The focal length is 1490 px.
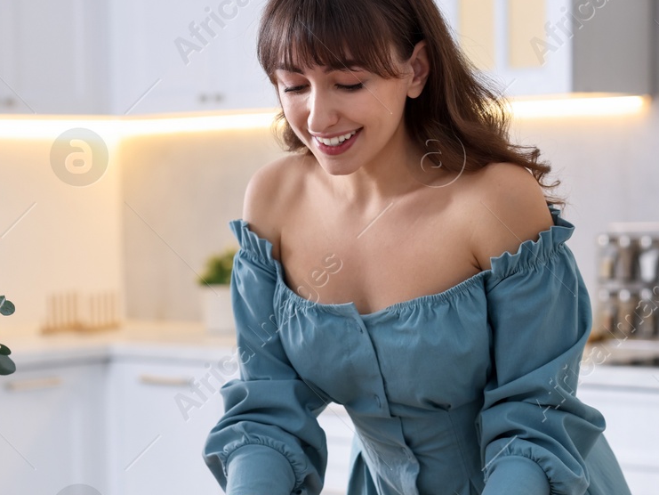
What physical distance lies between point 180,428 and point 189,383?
5.6 inches

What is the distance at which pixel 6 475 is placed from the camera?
3983 mm

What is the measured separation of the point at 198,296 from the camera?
468 cm

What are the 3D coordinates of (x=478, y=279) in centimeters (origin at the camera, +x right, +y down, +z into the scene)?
(15, 3, 152)

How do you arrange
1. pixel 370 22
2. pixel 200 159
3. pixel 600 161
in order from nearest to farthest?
pixel 370 22 < pixel 600 161 < pixel 200 159

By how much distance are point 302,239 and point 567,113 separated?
7.55 ft

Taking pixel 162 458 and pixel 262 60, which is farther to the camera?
pixel 162 458

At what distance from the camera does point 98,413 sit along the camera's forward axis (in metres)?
4.17

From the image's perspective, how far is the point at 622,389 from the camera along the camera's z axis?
3.13m

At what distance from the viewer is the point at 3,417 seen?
3.94m

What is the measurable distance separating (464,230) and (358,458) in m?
0.37

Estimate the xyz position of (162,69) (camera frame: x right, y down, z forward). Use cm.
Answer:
(-49, -52, 436)

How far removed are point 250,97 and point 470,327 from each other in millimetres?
2708

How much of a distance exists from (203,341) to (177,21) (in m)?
0.93

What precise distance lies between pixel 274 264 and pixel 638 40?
2273 mm

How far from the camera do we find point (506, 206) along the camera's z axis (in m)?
1.54

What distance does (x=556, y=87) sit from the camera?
353 centimetres

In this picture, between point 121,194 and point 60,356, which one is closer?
point 60,356

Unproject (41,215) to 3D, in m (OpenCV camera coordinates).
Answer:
(-0.90, -0.10, 4.65)

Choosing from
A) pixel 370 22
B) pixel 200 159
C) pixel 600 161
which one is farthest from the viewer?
pixel 200 159

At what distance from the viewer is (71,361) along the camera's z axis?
4.08 m

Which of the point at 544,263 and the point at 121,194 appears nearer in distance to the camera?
the point at 544,263

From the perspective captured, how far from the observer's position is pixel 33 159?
15.1 ft
